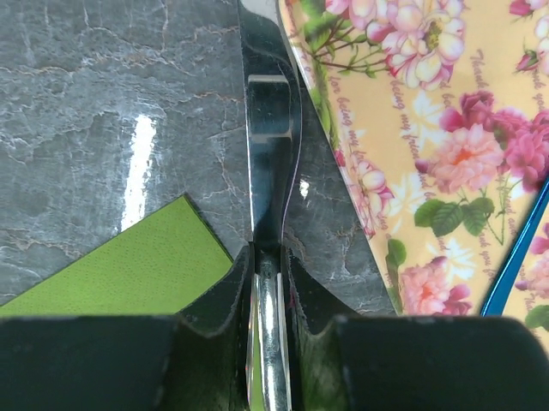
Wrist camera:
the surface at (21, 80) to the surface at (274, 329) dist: 15.2 centimeters
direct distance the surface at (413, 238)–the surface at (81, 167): 15.6 centimeters
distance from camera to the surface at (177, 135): 14.5 centimeters
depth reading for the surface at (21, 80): 13.5 centimeters
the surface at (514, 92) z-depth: 14.2 centimeters
